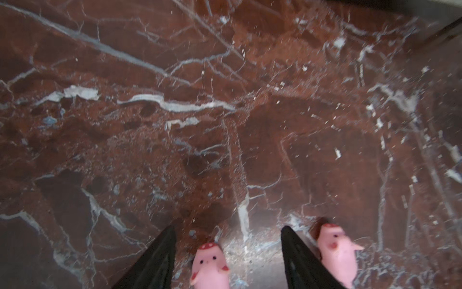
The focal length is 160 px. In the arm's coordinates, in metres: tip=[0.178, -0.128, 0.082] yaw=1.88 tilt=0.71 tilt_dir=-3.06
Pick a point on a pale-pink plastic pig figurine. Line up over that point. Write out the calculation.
Pale-pink plastic pig figurine: at (210, 270)
Going straight down, the gripper lands at: (214, 214)
Gap right in the image ~ -0.005 m
Gap up in the image ~ -0.036 m
Image right, in the arm's axes = (cos(yaw), sin(yaw)) = (cos(1.88), sin(1.88)) = (-0.304, 0.953)
Image up, in the arm's axes = (-sin(yaw), cos(yaw)) = (-0.953, -0.304)
Move = gap right * image right + gap up * image up = -0.005 * (-0.304, 0.953) + (-0.036) * (-0.953, -0.304) = (0.036, 0.006) m
New position = tip + move = (0.178, -0.128) + (0.036, 0.006) = (0.214, -0.122) m
Length of the move = sqrt(0.036**2 + 0.006**2) = 0.036 m
Lined up already (within 0.02 m)? 0.036 >= 0.02, so no
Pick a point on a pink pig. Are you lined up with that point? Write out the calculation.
Pink pig: at (337, 248)
Going straight down, the gripper lands at: (214, 214)
Gap right in the image ~ 0.117 m
Gap up in the image ~ -0.029 m
Image right, in the arm's axes = (cos(yaw), sin(yaw)) = (cos(1.88), sin(1.88)) = (-0.304, 0.953)
Image up, in the arm's axes = (-sin(yaw), cos(yaw)) = (-0.953, -0.304)
Move = gap right * image right + gap up * image up = 0.117 * (-0.304, 0.953) + (-0.029) * (-0.953, -0.304) = (-0.008, 0.120) m
New position = tip + move = (0.178, -0.128) + (-0.008, 0.120) = (0.170, -0.008) m
Length of the move = sqrt((-0.008)**2 + 0.120**2) = 0.120 m
Lined up (within 0.02 m)? 0.120 >= 0.02, so no
